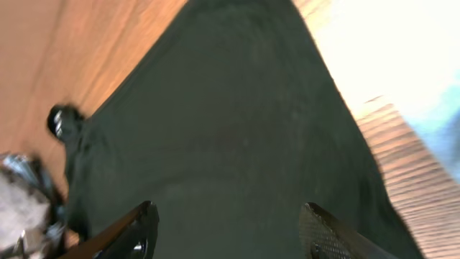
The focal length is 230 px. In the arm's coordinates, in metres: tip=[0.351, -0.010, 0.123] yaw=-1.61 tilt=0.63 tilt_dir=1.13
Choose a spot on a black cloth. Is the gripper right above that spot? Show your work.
Black cloth: pixel (221, 137)
Going straight down, the gripper lands at: (313, 144)
Offset right in the image ≈ -0.100 m
Offset up in the image ≈ -0.008 m (as if seen from straight overhead; perspective puts the point's pixel above the landing spot)
Image right, in the arm's axes = (cos(yaw), sin(yaw)) = (cos(-1.61), sin(-1.61)) = (-0.039, -0.999)
Image up, in the arm's axes = (-sin(yaw), cos(yaw)) = (0.999, -0.039)
Move = offset right * image right + offset up * image up = -0.100 * (-0.039, -0.999) + (-0.008) * (0.999, -0.039) = (-0.004, 0.100) m
New position = tip + move = (0.351, -0.010) + (-0.004, 0.100) = (0.347, 0.090) m
Distance to move = sqrt((-0.004)^2 + 0.100^2) = 0.100 m
Lined up (within 0.02 m)? 0.100 >= 0.02, so no
